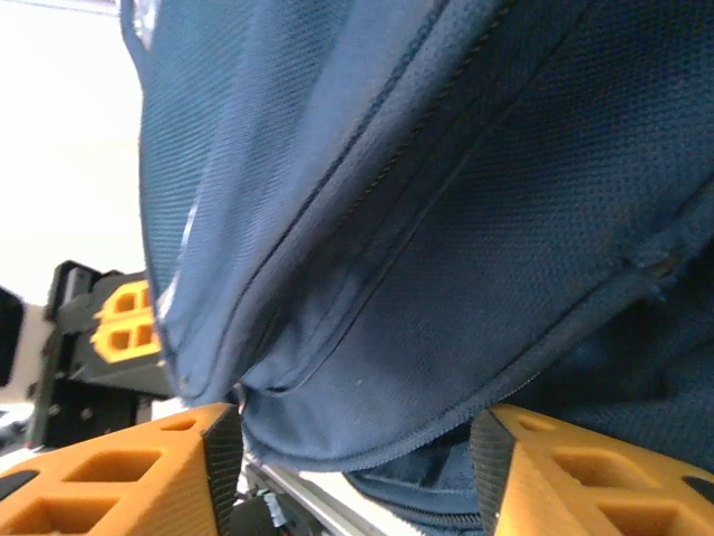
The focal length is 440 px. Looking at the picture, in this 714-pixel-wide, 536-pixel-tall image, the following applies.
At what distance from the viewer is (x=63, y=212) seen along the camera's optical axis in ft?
2.146

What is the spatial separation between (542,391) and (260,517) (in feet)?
1.431

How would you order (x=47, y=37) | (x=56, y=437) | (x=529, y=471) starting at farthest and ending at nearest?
1. (x=47, y=37)
2. (x=56, y=437)
3. (x=529, y=471)

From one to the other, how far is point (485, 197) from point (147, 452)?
0.228ft

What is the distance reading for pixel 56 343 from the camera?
0.202 meters

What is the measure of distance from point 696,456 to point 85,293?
25.6 centimetres

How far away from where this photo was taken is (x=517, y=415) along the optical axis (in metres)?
0.083

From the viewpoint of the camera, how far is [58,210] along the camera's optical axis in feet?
2.138

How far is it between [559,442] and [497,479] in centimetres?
1.5

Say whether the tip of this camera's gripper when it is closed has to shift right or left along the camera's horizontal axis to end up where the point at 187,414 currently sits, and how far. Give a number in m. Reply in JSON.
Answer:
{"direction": "left", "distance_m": 0.033}

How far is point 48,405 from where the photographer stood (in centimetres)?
18.7

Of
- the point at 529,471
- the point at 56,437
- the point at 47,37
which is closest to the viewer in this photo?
the point at 529,471

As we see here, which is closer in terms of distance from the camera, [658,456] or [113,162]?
[658,456]

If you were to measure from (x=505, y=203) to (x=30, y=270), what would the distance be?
2.431 ft

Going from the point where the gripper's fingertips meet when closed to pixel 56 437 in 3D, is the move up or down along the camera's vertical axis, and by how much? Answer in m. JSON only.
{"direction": "down", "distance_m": 0.039}

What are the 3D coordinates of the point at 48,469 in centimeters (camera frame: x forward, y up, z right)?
(6.5, -3.0, -4.5)

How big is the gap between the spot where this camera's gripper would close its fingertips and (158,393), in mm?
152

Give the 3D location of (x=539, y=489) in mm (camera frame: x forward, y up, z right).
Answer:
(62, -32, 26)

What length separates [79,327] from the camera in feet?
0.662

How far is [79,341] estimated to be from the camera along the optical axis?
202 mm

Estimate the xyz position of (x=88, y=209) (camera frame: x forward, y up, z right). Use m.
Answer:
(0.673, 0.086, -0.410)

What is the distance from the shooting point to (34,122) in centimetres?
64.7

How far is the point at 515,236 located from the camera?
7.1 centimetres

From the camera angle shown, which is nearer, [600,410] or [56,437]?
[600,410]

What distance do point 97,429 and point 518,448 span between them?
0.202m

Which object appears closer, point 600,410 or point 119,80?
point 600,410

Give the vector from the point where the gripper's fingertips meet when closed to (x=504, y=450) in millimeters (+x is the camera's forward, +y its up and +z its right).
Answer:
(-18, 2, 25)
